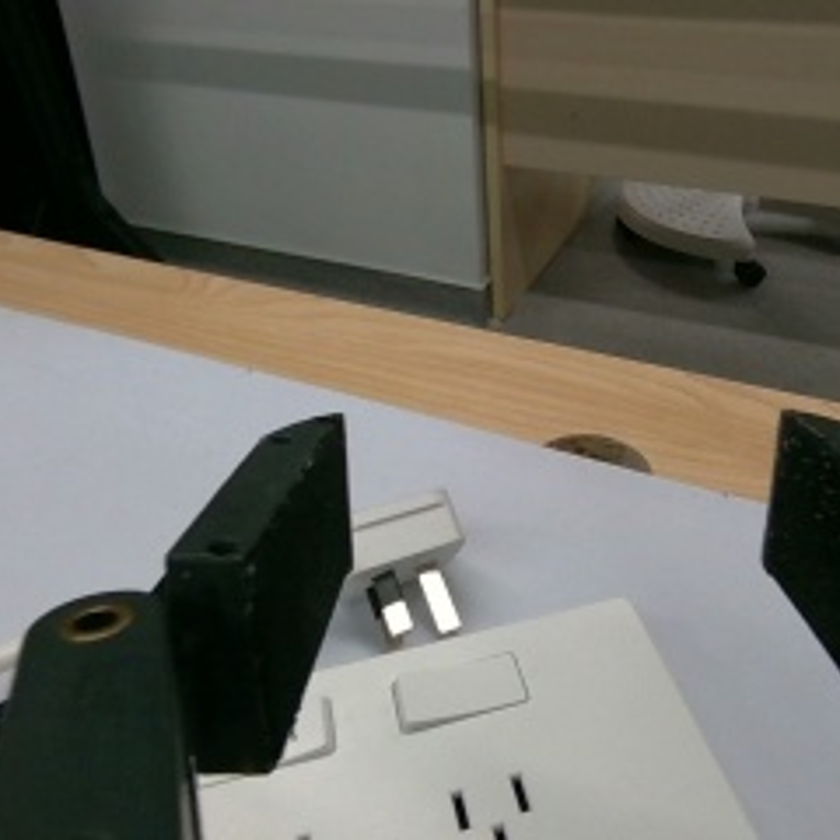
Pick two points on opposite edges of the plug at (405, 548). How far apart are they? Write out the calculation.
True size ~ 3.5 cm
Edges: (402, 635), (408, 502)
Size in the image = sqrt((408 - 402)**2 + (635 - 502)**2) = 133 px
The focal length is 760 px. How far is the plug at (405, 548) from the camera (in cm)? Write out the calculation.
Distance = focal length * true size / size in the image = 760 * 3.5 / 133 = 20.0 cm
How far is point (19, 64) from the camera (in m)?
1.16
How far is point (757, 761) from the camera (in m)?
0.19
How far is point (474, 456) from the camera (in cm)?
28.0
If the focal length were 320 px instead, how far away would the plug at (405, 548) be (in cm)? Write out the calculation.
Distance = focal length * true size / size in the image = 320 * 3.5 / 133 = 8.4 cm
